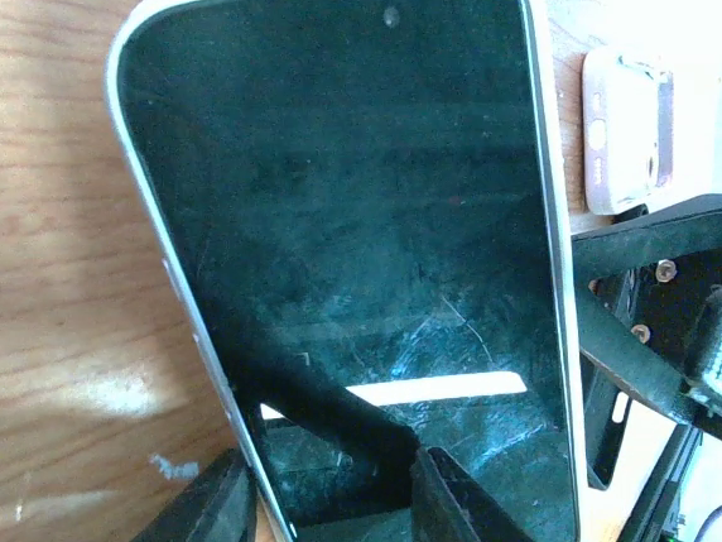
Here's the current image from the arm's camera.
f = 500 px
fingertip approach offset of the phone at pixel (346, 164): 0.2 inches
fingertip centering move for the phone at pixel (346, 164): 0.1 inches to the right / 2.3 inches up
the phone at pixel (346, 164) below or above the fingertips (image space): above
